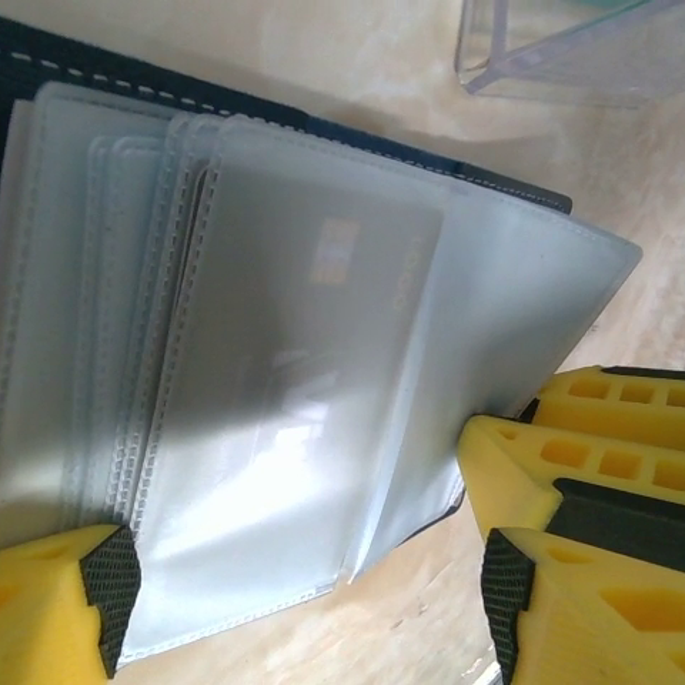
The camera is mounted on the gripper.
Q1. Please estimate how far the silvery-grey card at column 313, row 328 lies ahead of the gripper tips along its pointing axis. Measure in cm. Answer in JSON.
A1. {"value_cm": 2.4}

Q2. Which way, up or down in its own camera frame, should the end effector shift to point directly at the silvery-grey card at column 313, row 328? Answer in JSON.
A2. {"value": "up"}

